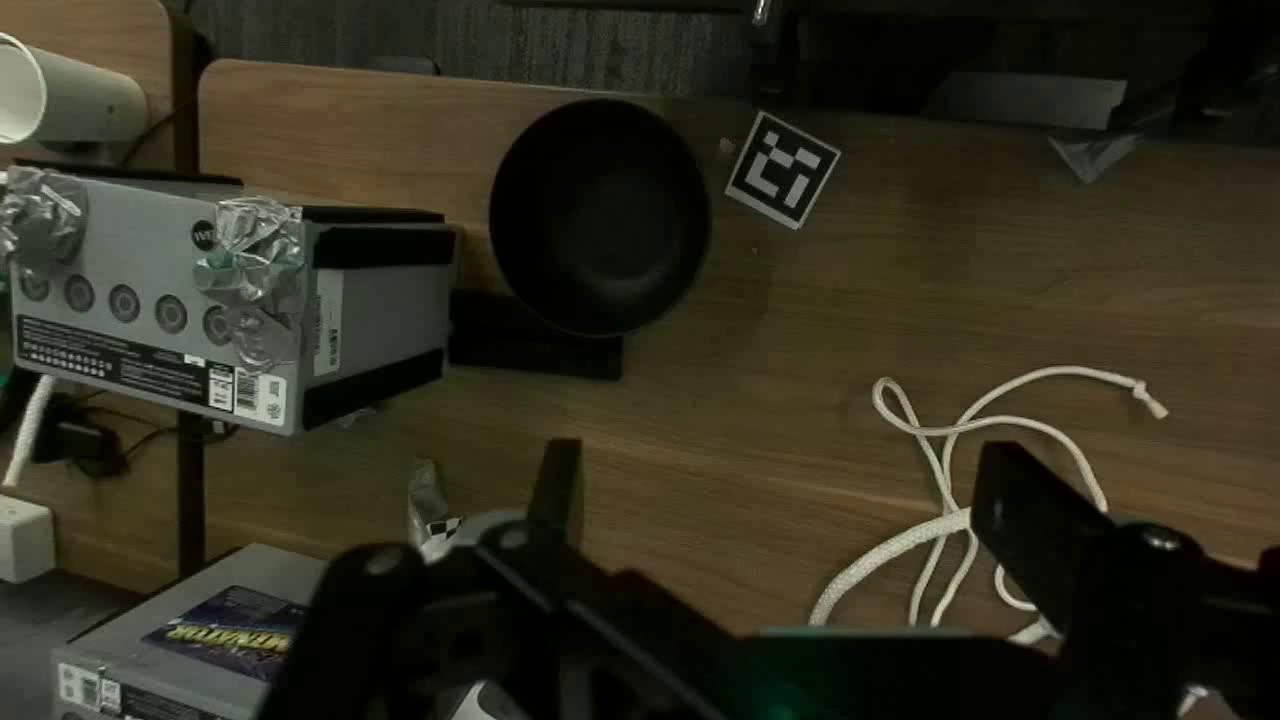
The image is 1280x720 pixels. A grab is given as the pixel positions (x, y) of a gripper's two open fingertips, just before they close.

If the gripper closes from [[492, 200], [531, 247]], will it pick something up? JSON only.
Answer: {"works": false, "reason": "slips"}

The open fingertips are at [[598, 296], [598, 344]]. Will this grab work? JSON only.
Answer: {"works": true}

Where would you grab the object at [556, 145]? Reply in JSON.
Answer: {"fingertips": [[614, 156], [624, 80]]}

